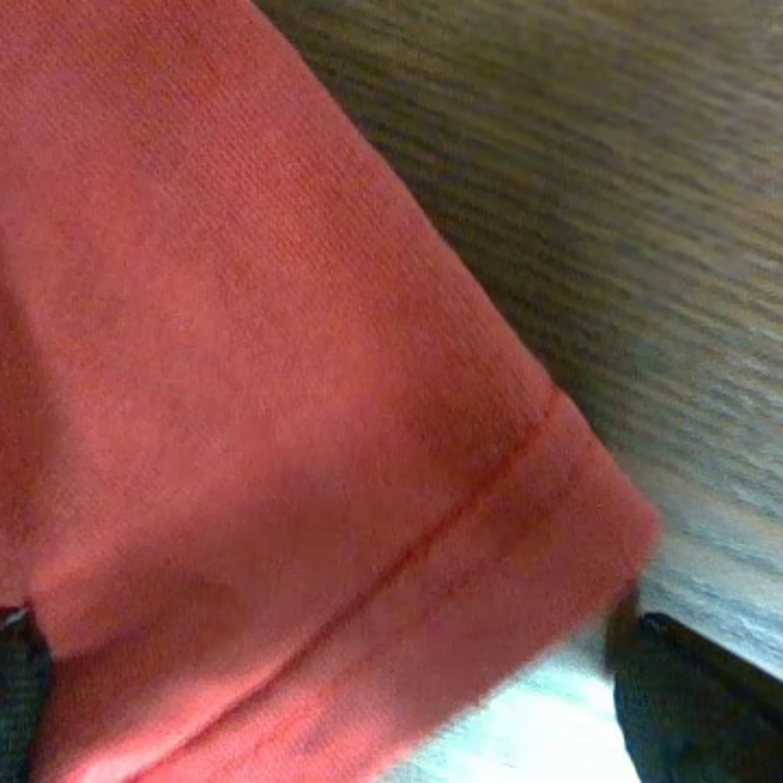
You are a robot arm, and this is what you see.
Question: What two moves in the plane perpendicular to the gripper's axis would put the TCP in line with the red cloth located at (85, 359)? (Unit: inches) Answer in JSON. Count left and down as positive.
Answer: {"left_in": 1.2, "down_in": -1.5}

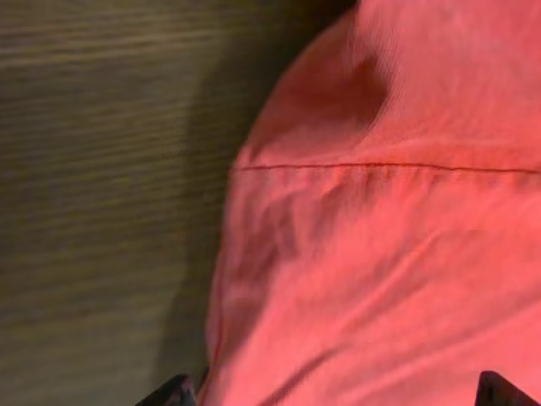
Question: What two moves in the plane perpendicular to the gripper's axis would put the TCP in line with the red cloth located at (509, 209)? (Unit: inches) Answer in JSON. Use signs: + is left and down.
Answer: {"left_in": -2.5, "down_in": -0.3}

